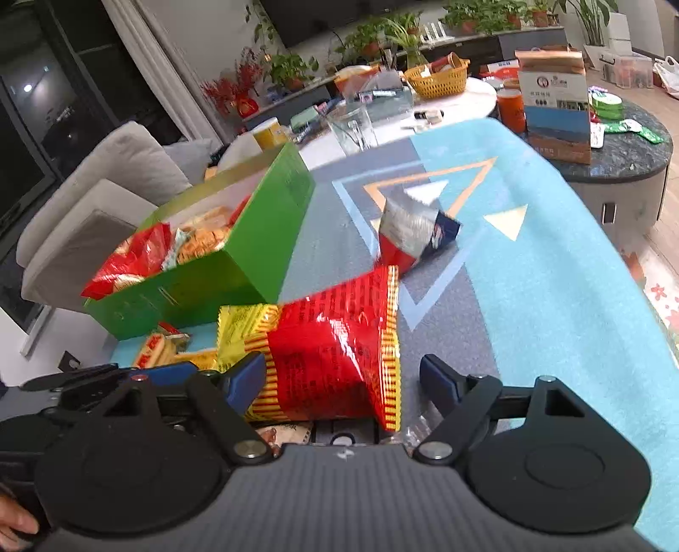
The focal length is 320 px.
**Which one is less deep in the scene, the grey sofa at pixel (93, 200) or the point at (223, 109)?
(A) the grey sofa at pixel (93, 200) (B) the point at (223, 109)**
A

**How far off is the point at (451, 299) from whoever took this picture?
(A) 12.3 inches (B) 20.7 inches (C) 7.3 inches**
C

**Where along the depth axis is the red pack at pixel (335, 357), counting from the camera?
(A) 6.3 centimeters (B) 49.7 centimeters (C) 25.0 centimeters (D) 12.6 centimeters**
D

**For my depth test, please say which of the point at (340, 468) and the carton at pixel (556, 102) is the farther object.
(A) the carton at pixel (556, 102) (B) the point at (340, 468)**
A

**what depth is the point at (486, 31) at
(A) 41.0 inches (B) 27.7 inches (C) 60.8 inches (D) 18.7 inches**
C

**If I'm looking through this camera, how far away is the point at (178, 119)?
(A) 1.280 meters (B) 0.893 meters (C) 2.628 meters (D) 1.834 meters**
D

